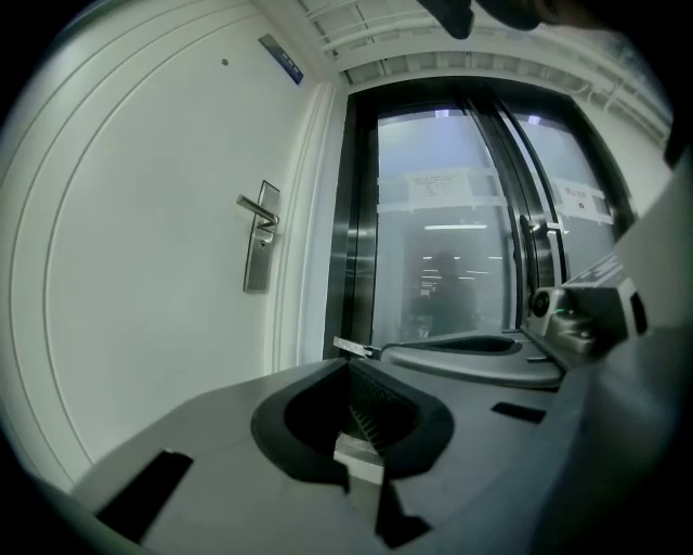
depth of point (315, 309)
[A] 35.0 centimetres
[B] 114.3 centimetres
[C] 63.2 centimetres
[C]
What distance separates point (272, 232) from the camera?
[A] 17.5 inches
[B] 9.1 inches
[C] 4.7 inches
[A]
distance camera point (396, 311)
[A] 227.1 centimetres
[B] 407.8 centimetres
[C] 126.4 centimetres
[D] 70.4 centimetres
[D]
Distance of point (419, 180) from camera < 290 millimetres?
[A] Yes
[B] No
[B]
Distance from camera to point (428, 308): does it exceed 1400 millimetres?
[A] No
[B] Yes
[A]
